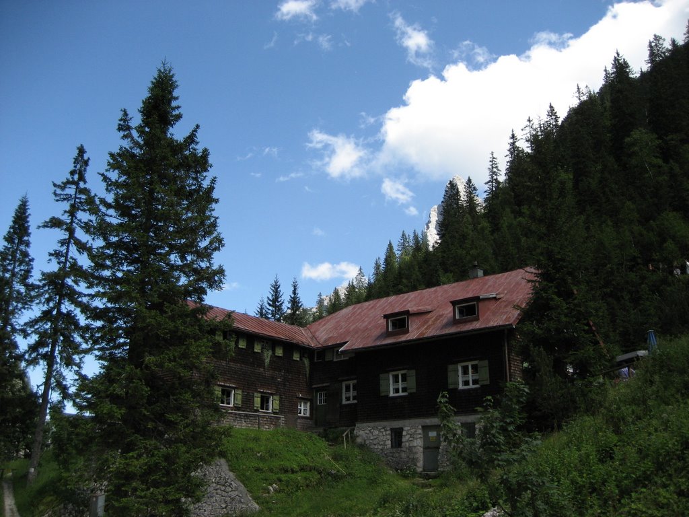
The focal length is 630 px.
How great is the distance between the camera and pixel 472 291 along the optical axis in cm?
3634

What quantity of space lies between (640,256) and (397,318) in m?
37.3

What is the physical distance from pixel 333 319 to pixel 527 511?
105ft

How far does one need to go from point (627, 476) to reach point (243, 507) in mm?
15473

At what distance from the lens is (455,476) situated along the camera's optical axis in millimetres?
26141

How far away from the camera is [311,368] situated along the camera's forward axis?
39688 mm

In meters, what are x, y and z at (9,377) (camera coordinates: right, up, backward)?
(-19.60, -6.99, -36.66)

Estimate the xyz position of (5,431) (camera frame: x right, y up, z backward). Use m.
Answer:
(-19.71, -10.06, -36.34)

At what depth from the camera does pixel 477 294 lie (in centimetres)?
3569

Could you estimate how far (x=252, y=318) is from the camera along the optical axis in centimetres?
3978

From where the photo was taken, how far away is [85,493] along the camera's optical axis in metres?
22.9

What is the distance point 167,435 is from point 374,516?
7.80 m

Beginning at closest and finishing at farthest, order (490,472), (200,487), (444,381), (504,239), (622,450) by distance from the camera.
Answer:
(490,472) < (622,450) < (200,487) < (444,381) < (504,239)

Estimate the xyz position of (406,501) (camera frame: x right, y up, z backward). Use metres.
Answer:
(2.14, -8.33, -21.48)

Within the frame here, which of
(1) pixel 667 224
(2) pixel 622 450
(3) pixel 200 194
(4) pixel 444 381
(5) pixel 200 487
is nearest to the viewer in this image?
(2) pixel 622 450

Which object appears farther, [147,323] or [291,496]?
[291,496]

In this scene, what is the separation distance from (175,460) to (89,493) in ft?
21.0

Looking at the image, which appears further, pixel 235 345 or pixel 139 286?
pixel 235 345

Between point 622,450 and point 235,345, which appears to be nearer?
point 622,450

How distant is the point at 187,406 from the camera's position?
2184 centimetres

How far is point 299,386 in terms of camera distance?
38688 millimetres

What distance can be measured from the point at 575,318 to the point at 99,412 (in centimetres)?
1886

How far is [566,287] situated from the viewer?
1064 inches
